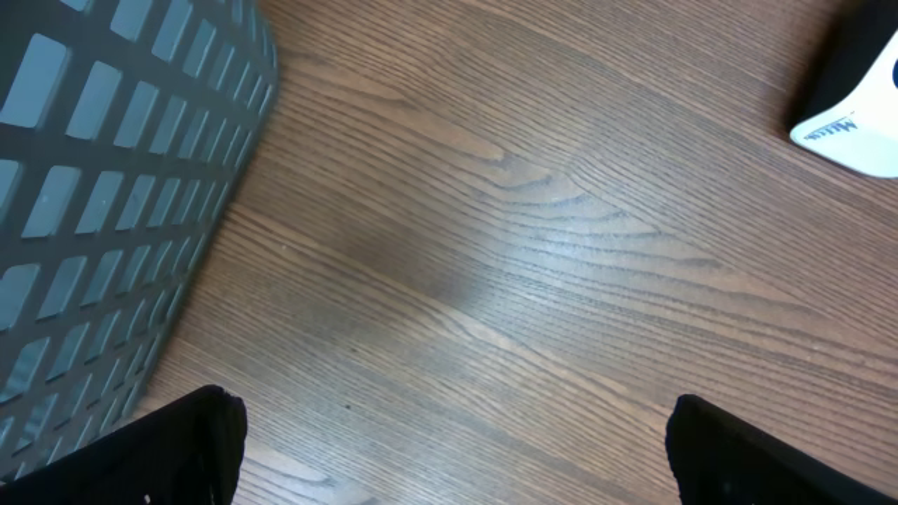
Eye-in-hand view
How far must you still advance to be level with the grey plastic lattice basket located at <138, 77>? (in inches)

Roughly 4.2 inches

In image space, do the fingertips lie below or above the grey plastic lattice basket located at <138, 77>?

Below

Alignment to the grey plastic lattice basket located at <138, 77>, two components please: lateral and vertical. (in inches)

4.5 inches to the left, 2.3 inches up

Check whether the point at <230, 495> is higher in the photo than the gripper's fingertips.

No

